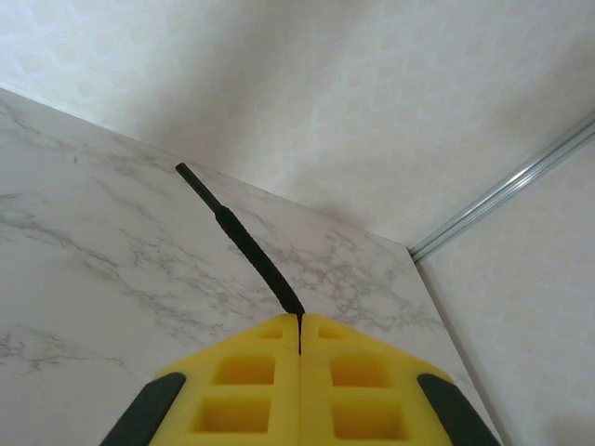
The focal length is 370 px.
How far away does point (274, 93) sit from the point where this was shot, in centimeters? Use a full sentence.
From the viewpoint of this photo, point (274, 93) is 55.2 centimeters away.
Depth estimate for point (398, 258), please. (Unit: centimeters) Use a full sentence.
Measured from the camera, point (398, 258) is 89.3 centimeters away.
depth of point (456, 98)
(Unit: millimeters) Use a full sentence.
Along the camera's viewing axis, point (456, 98) is 629 millimeters out.
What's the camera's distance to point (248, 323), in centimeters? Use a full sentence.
The distance from the camera to point (248, 323) is 47.7 centimeters.
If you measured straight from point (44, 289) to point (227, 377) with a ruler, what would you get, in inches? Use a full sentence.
Point (44, 289) and point (227, 377) sit about 14.2 inches from each other.
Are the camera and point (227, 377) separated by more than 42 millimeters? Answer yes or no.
yes
